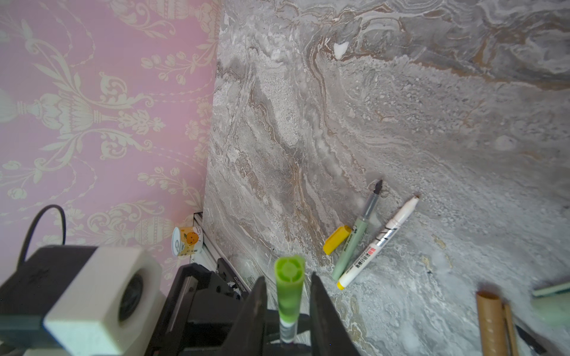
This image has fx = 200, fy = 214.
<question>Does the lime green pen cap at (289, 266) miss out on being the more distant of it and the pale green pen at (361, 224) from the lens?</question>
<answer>yes</answer>
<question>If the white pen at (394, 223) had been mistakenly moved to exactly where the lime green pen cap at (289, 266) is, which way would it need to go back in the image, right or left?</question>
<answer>right</answer>
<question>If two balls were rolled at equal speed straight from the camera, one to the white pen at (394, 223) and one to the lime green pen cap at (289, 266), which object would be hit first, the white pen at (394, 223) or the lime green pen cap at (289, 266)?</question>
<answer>the lime green pen cap</answer>
